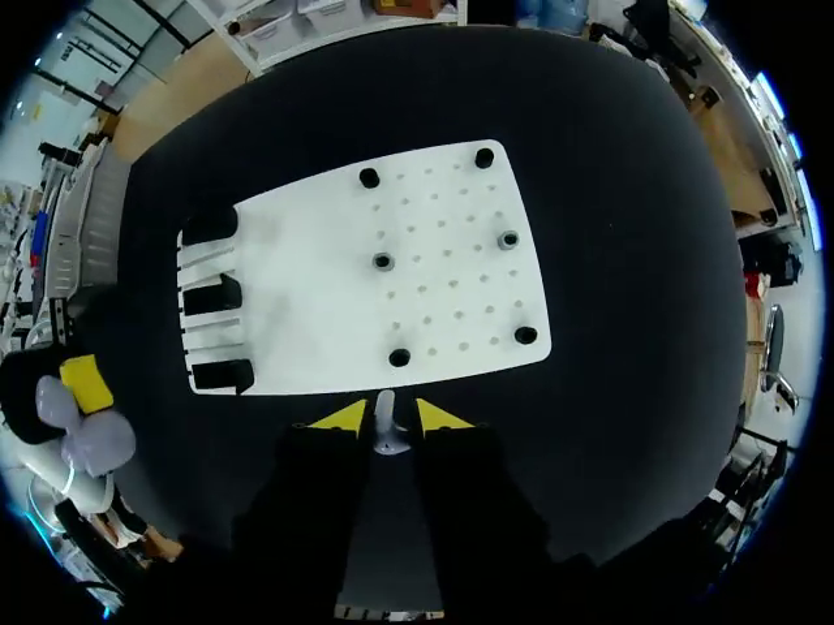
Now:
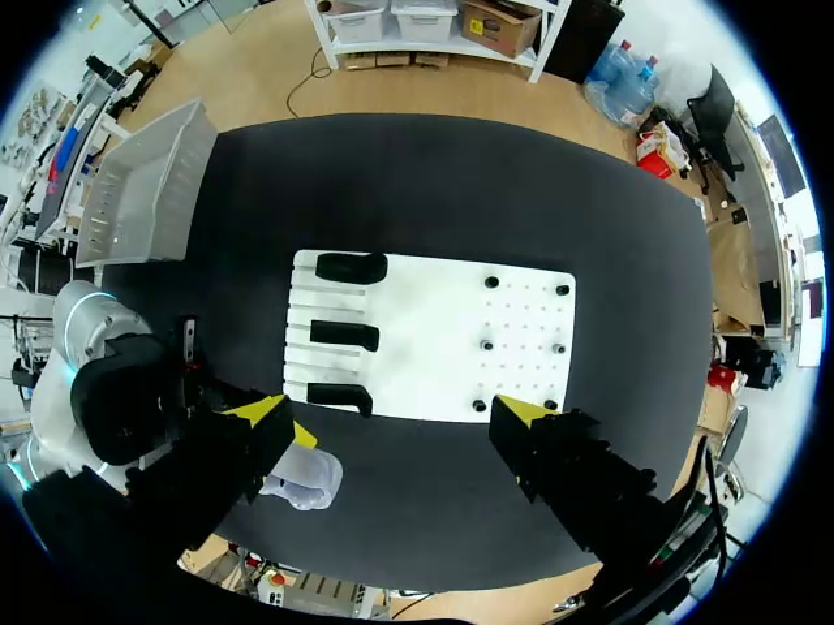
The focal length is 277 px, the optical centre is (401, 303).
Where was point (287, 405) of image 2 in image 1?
on the gripper
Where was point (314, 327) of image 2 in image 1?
[186, 299]
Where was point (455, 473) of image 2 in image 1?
[407, 467]
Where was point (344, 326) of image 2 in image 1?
[209, 288]
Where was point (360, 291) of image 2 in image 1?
[229, 247]
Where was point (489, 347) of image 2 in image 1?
[386, 262]
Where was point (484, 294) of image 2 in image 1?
[365, 198]
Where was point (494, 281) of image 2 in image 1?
[372, 177]
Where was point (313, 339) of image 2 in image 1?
[187, 312]
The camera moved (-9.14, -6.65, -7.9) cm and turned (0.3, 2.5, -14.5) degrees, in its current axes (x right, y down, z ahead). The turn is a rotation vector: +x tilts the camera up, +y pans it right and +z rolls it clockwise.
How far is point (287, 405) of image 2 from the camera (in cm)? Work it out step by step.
In image 1: it moves with the camera, so can't triangulate
Depth by eye: about 9.2 cm
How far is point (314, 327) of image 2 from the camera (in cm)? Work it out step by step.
In image 1: (186, 299)
Lens distortion: too large to triangulate
Depth by eye: about 23.8 cm
